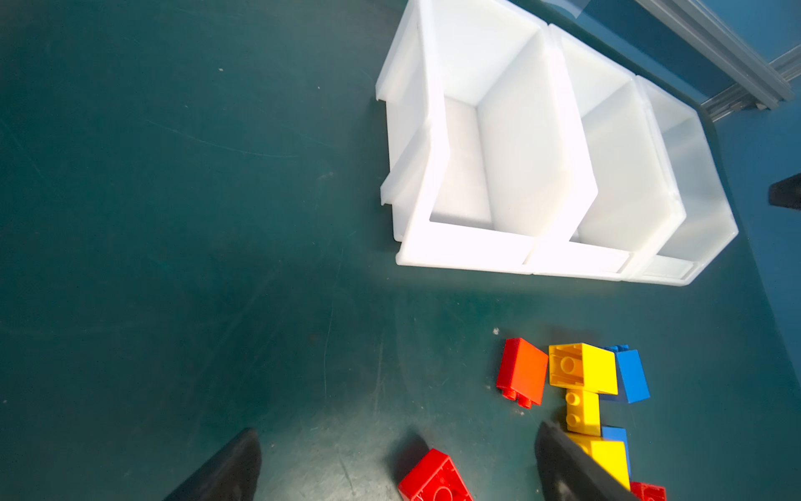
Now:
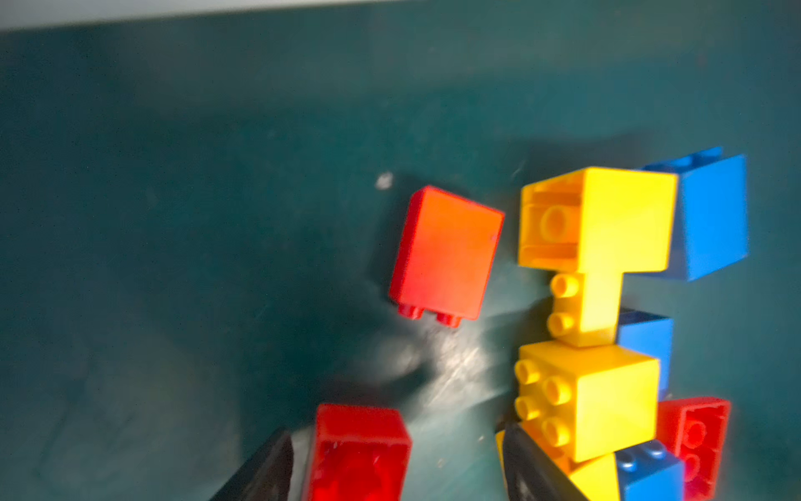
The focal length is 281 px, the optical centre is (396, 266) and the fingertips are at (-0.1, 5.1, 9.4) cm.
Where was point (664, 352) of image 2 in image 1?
[625, 448]
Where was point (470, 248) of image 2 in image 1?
[536, 369]
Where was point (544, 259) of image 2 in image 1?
[563, 382]
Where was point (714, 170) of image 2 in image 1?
[627, 353]
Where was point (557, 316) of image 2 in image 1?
[571, 415]
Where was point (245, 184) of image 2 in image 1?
[447, 321]
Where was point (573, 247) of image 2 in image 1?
[579, 377]
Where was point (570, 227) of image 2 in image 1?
[577, 367]
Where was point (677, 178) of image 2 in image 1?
[614, 354]
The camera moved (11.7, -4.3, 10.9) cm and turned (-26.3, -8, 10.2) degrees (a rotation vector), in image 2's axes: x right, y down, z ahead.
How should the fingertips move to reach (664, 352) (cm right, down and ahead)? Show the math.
Match in image 1: (625, 448)
Lens distortion: small, but non-square pixels can throw off triangulation
Depth ≈ 12.9 cm
Right of the camera ≈ 12.4 cm
Down from the camera ≈ 3.7 cm
From the fingertips = (right, down, depth) - fingertips = (12.4, 3.7, 12.9) - (-0.1, 5.1, 9.4) = (12.5, -1.4, 3.5) cm
Between the fingers? no
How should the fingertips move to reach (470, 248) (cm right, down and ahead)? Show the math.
Match in image 1: (536, 369)
Lens distortion: small
Corrected for the turn = (536, 369) rotated by (26.3, 8, -10.2) degrees = (588, 208)
Parallax in x = 588 - 470 = 118 px
Pixels from centre = 588 - 396 = 192 px
Depth = (focal length × move right - pixels from centre × move ahead) / parallax = (281 × 11.7 - 192 × 10.9) / 118 = (3287.7 - 2092.8) / 118 = 1194.9 / 118 = 10.1 cm
Right of the camera = (x - centre x) × depth / focal length = (470 - 396) × 10.1 / 281 = 2.7 cm
Down from the camera = (y - centre y) × depth / focal length = (248 - 266) × 10.1 / 281 = -0.6 cm
From the fingertips = (right, down, depth) - fingertips = (2.7, -0.6, 10.1) - (-0.1, 5.1, 9.4) = (2.8, -5.7, 0.7) cm
Between the fingers? no
